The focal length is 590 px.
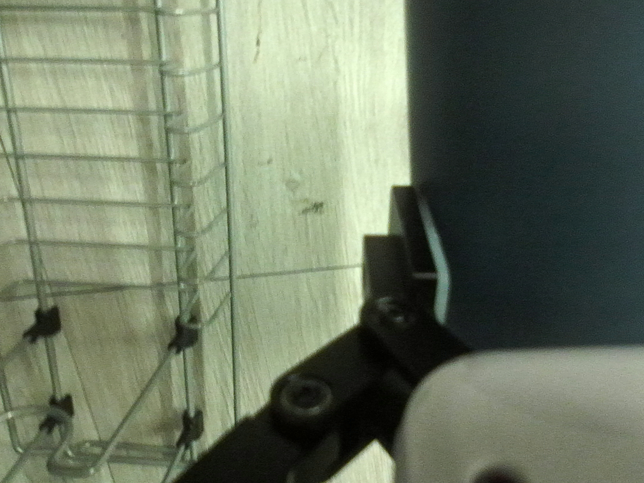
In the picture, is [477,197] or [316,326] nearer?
[477,197]

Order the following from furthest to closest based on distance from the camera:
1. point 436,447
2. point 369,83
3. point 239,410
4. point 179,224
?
point 239,410 → point 179,224 → point 369,83 → point 436,447

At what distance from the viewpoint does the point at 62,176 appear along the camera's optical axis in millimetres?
346

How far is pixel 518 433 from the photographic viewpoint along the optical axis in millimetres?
71

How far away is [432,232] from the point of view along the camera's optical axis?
126 mm

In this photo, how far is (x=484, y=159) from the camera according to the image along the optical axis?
109 millimetres

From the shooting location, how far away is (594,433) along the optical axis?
70mm

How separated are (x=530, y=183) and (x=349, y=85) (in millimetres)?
219

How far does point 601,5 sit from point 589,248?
0.04 meters

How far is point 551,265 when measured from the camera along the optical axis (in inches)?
4.42

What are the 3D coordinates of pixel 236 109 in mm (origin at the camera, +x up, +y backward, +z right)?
(72, -321, -47)

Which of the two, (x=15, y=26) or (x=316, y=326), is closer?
(x=15, y=26)

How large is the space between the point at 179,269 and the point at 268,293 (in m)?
0.06

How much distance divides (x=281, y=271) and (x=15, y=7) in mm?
202

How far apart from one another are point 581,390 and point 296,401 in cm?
4.4

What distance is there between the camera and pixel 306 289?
360 millimetres

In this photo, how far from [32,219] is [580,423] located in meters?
0.35

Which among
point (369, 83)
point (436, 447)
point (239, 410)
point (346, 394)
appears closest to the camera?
point (436, 447)

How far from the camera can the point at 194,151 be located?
1.090 feet

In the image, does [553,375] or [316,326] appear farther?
[316,326]

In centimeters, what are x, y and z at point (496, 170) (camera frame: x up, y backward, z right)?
(1.3, -10.8, 3.2)

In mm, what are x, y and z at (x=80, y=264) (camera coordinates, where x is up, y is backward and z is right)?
(-14, -368, -149)

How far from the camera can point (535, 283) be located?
0.12 m
